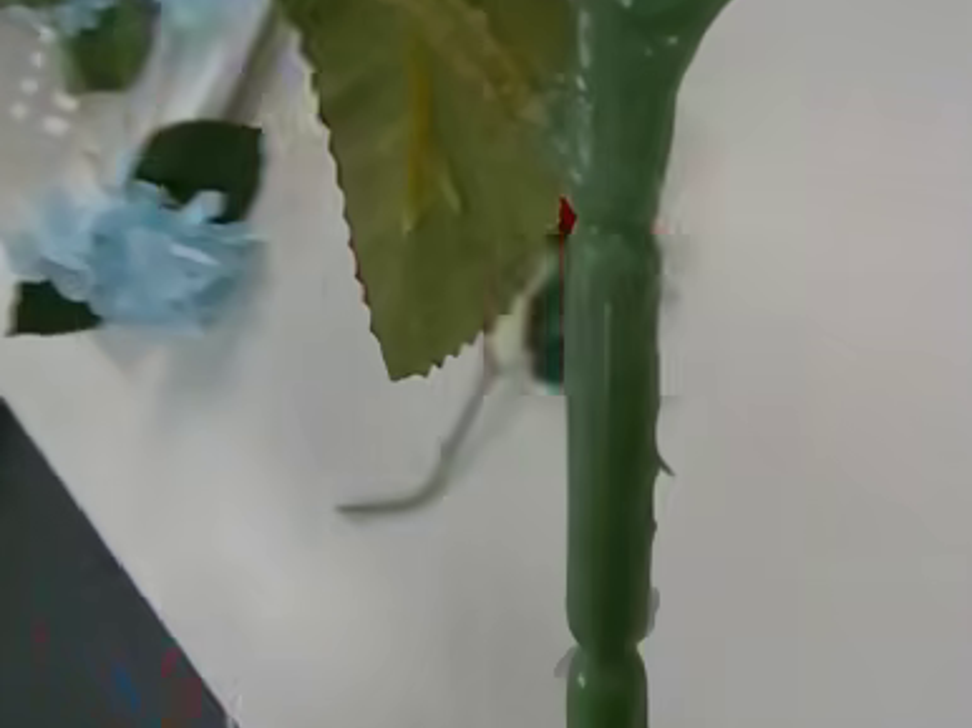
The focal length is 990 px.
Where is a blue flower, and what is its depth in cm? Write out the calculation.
Position in the image: (132, 253)
Edges: (120, 320), (142, 183)
Apparent span = sqrt((142 - 120)**2 + (320 - 183)**2) = 139 px
Real span ~ 10.1 cm
Depth = focal length * real span / apparent span = 990 * 10.1 / 139 = 71.9 cm
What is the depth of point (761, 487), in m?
0.468
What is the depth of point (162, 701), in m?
2.010
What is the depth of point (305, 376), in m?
0.684
